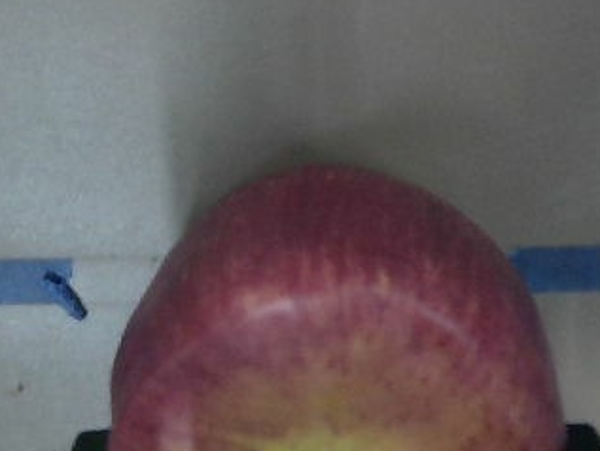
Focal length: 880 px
Q1. What's the camera depth reading for the point at (356,247)?
(a) 2.5 in
(b) 5.1 in
(c) 1.2 in
(d) 0.6 in
A1. (b) 5.1 in

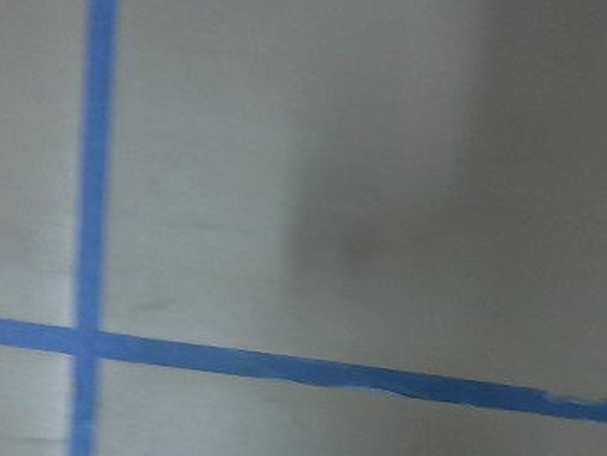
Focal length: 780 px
Q2. What's the camera depth reading for the point at (351,200)?
(a) 4.4 in
(b) 7.1 in
(c) 11.4 in
A2. (c) 11.4 in

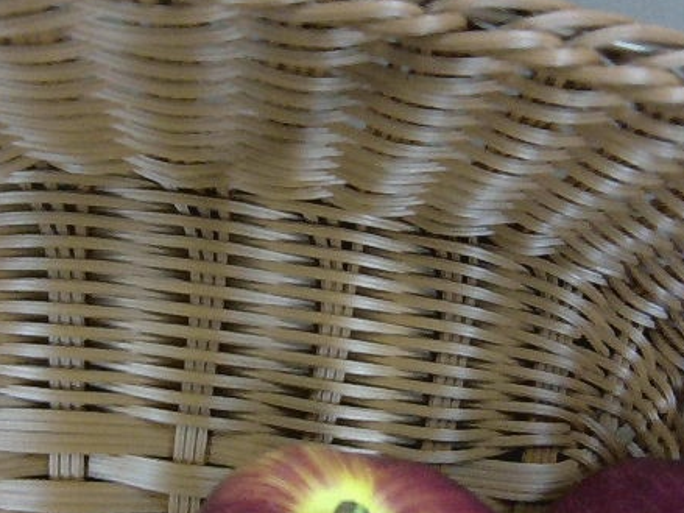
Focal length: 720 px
Q3. What's the camera depth reading for the point at (669,385)?
(a) 8.7 in
(b) 4.8 in
A3. (a) 8.7 in

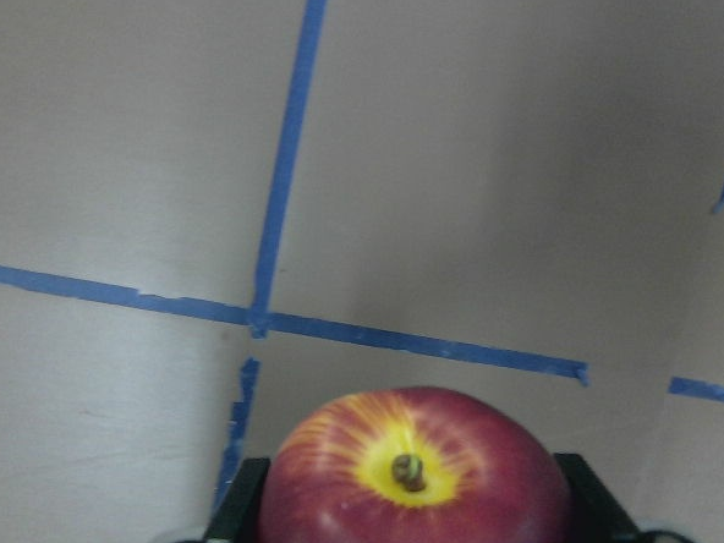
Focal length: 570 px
Q4. What's the camera depth reading for the point at (215,129)?
(a) 11.5 in
(b) 8.2 in
(c) 16.1 in
A4. (a) 11.5 in

